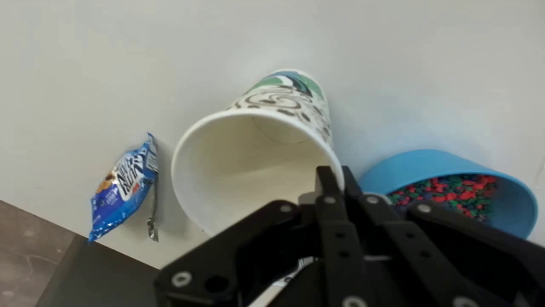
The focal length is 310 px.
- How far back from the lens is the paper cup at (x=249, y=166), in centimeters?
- 21 cm
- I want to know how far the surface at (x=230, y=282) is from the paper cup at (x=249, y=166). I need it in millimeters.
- 132 mm
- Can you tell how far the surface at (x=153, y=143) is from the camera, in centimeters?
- 29 cm
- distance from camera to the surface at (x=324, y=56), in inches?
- 10 in
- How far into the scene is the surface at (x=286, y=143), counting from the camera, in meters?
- 0.26 m
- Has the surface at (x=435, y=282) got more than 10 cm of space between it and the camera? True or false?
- false
